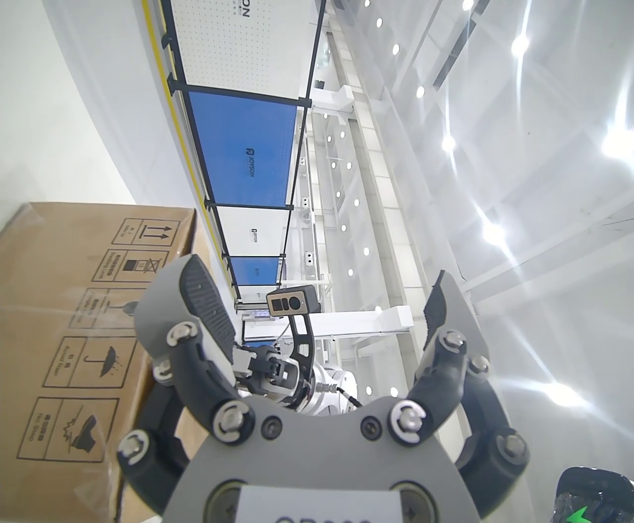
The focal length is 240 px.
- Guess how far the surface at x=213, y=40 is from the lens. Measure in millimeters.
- Maybe 1605 millimeters.
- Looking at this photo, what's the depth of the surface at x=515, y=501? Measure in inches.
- Approximately 158.8 inches.
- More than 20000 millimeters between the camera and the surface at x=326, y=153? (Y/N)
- N
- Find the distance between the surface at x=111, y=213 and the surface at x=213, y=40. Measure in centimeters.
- Just about 216.7 centimeters.
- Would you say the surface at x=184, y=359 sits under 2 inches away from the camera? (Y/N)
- N
